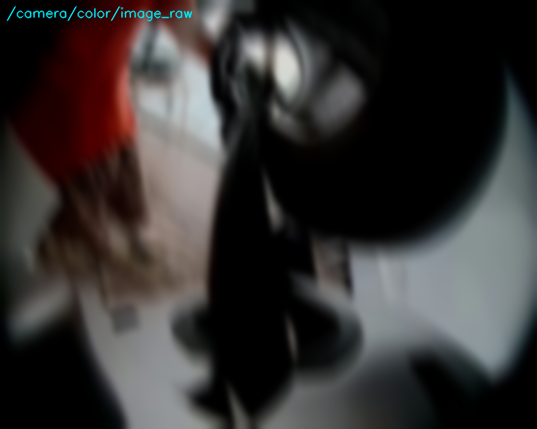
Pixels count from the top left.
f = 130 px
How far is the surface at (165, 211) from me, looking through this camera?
About 82.7cm
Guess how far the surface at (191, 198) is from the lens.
About 101.5cm
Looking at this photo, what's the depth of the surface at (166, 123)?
About 114.0cm
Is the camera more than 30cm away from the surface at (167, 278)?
Yep
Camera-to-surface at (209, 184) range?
About 121.0cm
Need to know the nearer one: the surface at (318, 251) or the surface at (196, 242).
The surface at (196, 242)
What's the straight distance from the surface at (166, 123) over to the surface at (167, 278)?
About 177.7cm
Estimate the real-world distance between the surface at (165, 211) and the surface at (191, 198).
About 25.0cm
